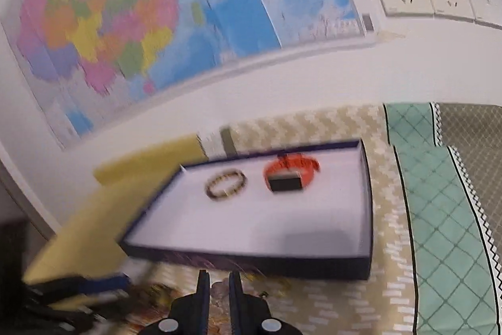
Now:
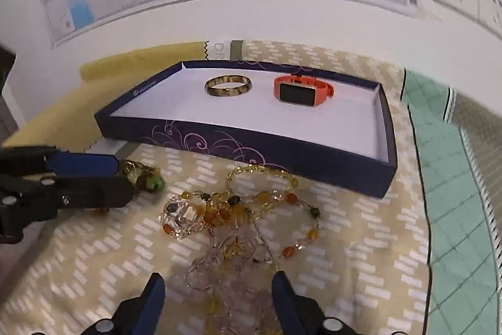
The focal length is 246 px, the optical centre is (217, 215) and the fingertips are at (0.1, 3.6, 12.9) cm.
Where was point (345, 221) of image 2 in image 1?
[332, 313]
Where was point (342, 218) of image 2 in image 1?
[330, 311]
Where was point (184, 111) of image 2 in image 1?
[191, 223]
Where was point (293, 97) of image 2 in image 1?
[283, 187]
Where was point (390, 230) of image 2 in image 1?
[374, 310]
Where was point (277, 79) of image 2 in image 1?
[265, 171]
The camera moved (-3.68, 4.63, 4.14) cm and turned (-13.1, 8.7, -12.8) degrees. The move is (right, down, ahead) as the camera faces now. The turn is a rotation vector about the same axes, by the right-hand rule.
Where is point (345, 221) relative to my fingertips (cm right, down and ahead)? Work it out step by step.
Match in image 1: (332, 313)
Lens distortion: significant, but it mostly cancels in the depth
Without the rotation = (332, 313) rotated by (13.1, -8.7, 12.8) degrees = (268, 266)
Disparity in x = 268 - 345 = -77 px
Pixels from centre = 268 - 217 = 51 px
Depth = (focal length × move right - pixels from centre × move ahead) / disparity = (246 × (-3.68) - 51 × 4.14) / (-77) = (-905.28 - 211.14) / (-77) = -1116.42 / (-77) = 14.5 cm
Right of the camera ≈ 8.3 cm
Down from the camera ≈ 0.3 cm
From the fingertips = (right, down, depth) - fingertips = (8.3, 0.3, 14.5) - (0.1, 3.6, 12.9) = (8.2, -3.3, 1.6) cm
Would closing now pinch that exact spot? no
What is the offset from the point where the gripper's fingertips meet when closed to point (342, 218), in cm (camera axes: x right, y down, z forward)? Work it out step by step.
Match in image 1: (330, 311)
Lens distortion: significant, but it mostly cancels in the depth
Without the rotation = (330, 311) rotated by (13.1, -8.7, 12.8) degrees = (267, 264)
Disparity in x = 267 - 342 = -75 px
Pixels from centre = 267 - 217 = 50 px
Depth = (focal length × move right - pixels from centre × move ahead) / disparity = (246 × (-3.68) - 50 × 4.14) / (-75) = (-905.28 - 207) / (-75) = -1112.28 / (-75) = 14.8 cm
Right of the camera ≈ 8.3 cm
Down from the camera ≈ 0.2 cm
From the fingertips = (right, down, depth) - fingertips = (8.3, 0.2, 14.8) - (0.1, 3.6, 12.9) = (8.2, -3.4, 1.9) cm
Would closing now pinch that exact spot? no
